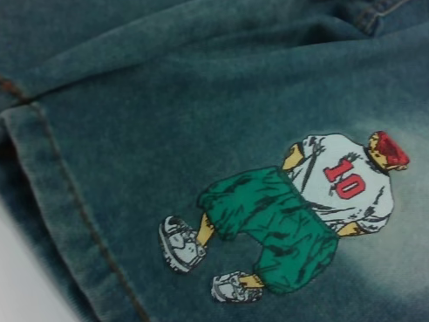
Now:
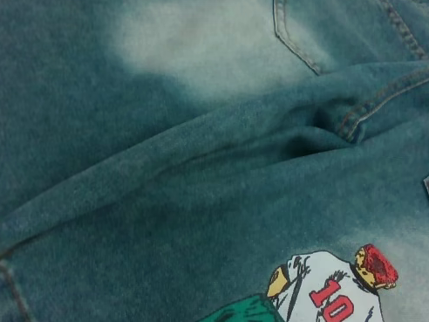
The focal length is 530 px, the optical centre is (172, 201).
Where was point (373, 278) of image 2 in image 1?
[385, 160]
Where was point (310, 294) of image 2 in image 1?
[324, 170]
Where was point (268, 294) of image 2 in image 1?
[284, 167]
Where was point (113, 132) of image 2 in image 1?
[135, 11]
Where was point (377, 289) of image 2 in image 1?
[389, 170]
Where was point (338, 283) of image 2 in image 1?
[351, 163]
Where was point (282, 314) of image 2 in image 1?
[296, 185]
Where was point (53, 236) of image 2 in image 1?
[81, 90]
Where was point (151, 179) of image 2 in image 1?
[173, 49]
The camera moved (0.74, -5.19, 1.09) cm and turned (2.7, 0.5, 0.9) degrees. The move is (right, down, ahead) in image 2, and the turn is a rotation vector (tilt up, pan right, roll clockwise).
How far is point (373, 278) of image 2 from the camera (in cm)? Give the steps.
Match in image 1: (385, 160)
Lens distortion: small
Without the rotation = (385, 160) rotated by (-2.7, -0.5, -0.9) degrees = (379, 182)
Parallax in y = 182 - 278 = -96 px
Pixels from centre = 182 - 201 = -19 px
Depth = (focal length * move down - pixels from centre * move ahead) / parallax = (530 * (-5.19) - (-19) * 1.09) / (-96) = (-2750.7 - (-20.71)) / (-96) = -2729.99 / (-96) = 28.4 cm
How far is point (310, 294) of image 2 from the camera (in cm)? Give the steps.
Match in image 1: (324, 170)
Lens distortion: small
Without the rotation = (324, 170) rotated by (-2.7, -0.5, -0.9) degrees = (318, 193)
Parallax in y = 193 - 294 = -101 px
Pixels from centre = 193 - 201 = -8 px
Depth = (focal length * move down - pixels from centre * move ahead) / parallax = (530 * (-5.19) - (-8) * 1.09) / (-101) = (-2750.7 - (-8.72)) / (-101) = -2741.98 / (-101) = 27.1 cm
